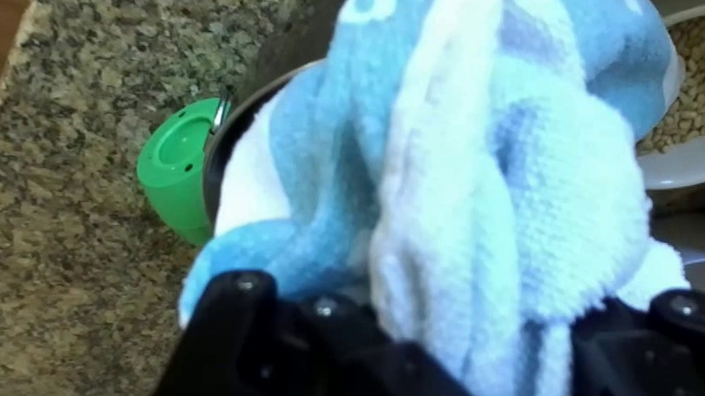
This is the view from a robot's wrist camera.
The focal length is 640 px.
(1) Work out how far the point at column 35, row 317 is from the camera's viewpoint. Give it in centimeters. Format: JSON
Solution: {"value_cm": 60.6}
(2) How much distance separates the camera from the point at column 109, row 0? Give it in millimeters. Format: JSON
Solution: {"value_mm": 360}
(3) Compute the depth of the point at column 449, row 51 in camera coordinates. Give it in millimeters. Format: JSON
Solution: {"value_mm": 123}
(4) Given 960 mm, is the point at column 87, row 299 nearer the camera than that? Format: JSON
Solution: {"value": true}
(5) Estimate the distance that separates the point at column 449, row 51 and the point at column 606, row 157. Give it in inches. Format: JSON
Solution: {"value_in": 1.5}
